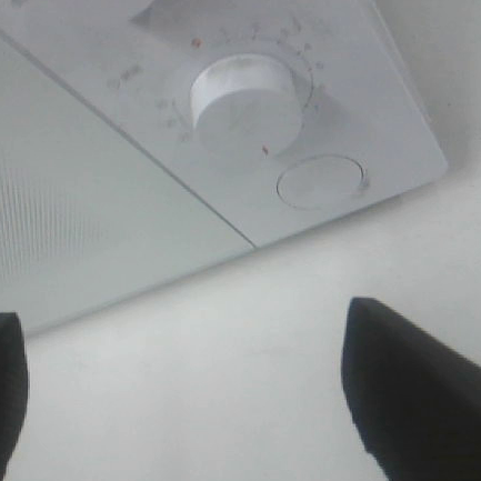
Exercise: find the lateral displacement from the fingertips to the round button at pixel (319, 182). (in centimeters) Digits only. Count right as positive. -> 6.3
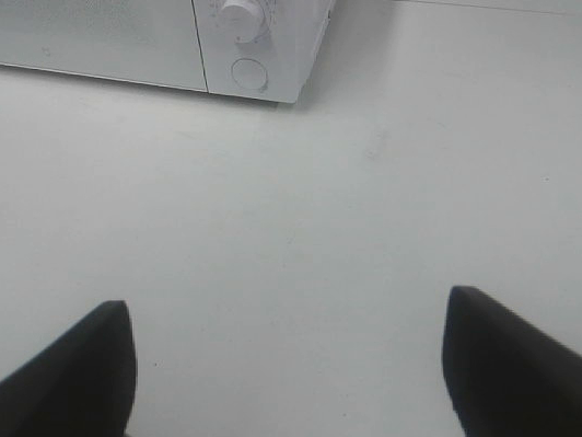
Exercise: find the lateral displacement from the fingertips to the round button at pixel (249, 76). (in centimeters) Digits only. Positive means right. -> -1.7
